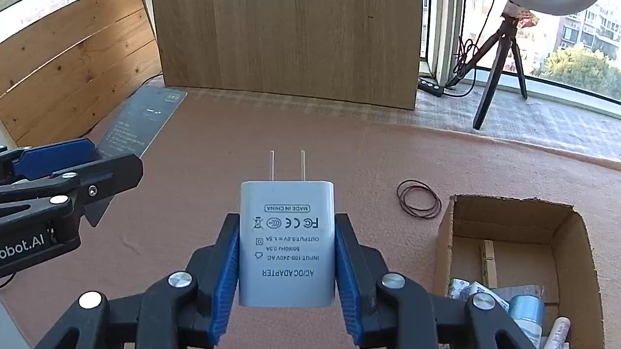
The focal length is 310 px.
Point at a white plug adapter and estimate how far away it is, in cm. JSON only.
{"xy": [285, 268], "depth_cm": 9.5}
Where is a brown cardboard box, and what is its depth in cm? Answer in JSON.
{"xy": [505, 221], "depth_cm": 25.7}
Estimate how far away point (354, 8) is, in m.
0.449
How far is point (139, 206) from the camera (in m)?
0.394
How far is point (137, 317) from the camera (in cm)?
6.1
